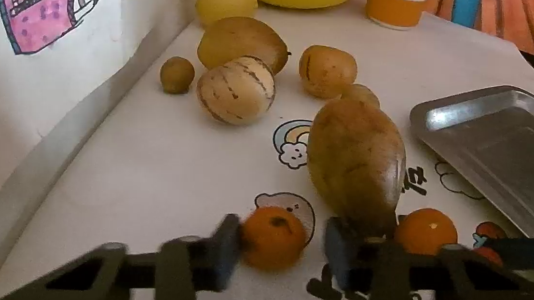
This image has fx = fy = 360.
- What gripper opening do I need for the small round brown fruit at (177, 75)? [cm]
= 2.6
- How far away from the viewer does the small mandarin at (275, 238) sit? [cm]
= 14.1
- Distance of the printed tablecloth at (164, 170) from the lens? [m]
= 0.197
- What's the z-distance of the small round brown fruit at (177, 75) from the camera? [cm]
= 25.2
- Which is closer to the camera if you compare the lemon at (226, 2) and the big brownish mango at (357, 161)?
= big brownish mango
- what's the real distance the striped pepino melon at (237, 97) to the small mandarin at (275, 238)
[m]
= 0.100
